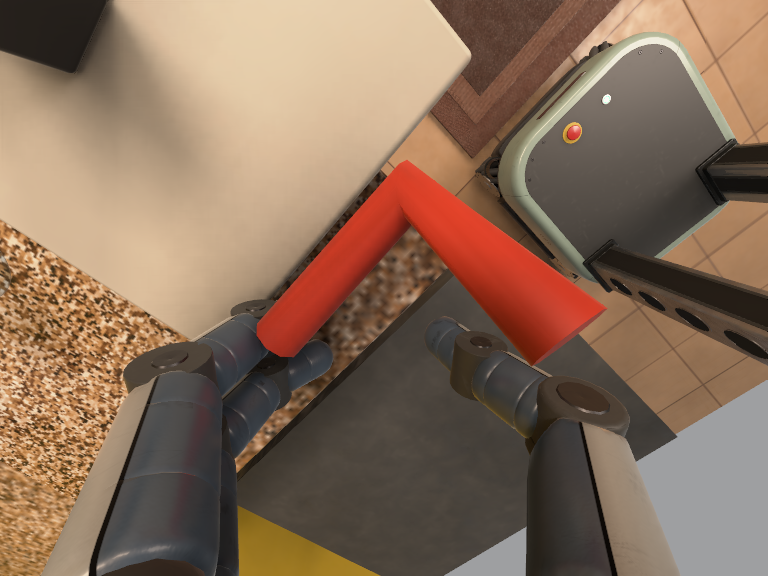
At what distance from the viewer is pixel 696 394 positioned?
137.8 cm

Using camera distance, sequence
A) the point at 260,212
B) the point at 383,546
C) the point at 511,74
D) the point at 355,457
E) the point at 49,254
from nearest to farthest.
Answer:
1. the point at 260,212
2. the point at 49,254
3. the point at 355,457
4. the point at 383,546
5. the point at 511,74

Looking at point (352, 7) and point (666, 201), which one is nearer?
point (352, 7)

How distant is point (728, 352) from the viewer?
1.292m

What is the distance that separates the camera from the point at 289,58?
8.2cm

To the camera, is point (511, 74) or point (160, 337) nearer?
point (160, 337)

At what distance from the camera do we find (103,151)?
0.294ft

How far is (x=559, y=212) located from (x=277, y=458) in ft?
3.006

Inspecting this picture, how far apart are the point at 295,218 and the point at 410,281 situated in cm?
5.6

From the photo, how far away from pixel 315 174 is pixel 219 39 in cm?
4.2

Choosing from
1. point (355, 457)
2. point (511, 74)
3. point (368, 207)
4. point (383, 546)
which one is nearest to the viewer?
point (368, 207)

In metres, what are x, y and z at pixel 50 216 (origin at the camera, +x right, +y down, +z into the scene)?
(-0.112, -0.024, 0.096)

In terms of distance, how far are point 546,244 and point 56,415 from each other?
105.9cm

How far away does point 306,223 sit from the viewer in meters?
0.099

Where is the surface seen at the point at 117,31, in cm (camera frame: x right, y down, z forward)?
(-7.3, -7.0, 7.9)

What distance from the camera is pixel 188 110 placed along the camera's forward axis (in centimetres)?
8.6

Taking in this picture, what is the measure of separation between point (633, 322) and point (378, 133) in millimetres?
1573

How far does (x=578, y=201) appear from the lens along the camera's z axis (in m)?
0.787

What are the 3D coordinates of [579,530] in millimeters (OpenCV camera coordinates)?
(32, 39, 47)

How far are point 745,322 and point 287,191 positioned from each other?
2.504ft

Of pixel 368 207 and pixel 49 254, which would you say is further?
pixel 49 254

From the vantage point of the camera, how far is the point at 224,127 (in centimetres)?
8.8

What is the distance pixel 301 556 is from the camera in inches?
41.85
